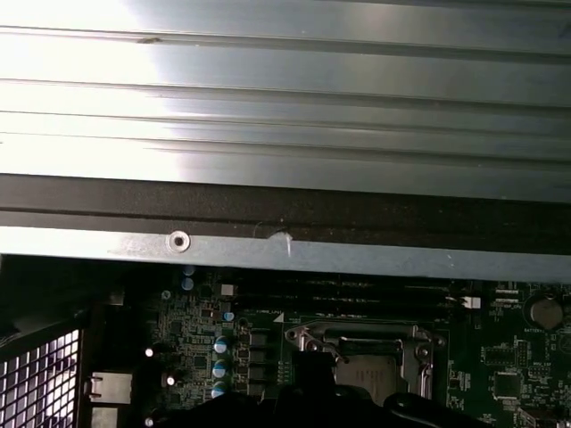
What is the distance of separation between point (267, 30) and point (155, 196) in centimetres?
22.4

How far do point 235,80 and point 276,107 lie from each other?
36 mm

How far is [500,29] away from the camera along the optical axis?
25.5cm

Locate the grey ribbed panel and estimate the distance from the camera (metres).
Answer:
(285,106), 0.258 metres

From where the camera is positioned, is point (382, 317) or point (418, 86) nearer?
point (382, 317)

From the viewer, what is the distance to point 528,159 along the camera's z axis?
0.256 metres

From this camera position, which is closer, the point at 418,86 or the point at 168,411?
the point at 168,411

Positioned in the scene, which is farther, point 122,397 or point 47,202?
point 122,397

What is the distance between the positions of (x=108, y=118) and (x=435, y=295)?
26.1 cm

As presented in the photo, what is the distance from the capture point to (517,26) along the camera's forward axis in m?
0.254

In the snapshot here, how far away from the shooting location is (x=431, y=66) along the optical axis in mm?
259

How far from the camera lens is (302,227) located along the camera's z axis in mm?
80

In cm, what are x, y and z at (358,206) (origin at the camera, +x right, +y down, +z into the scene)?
(1.6, -0.3, 8.0)

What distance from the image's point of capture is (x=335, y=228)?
0.080 m

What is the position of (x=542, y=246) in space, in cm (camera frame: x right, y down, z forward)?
(5.9, 0.6, 8.0)

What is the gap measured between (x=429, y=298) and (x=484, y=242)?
159 mm

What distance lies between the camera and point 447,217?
0.080 metres

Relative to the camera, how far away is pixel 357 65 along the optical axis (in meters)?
0.259
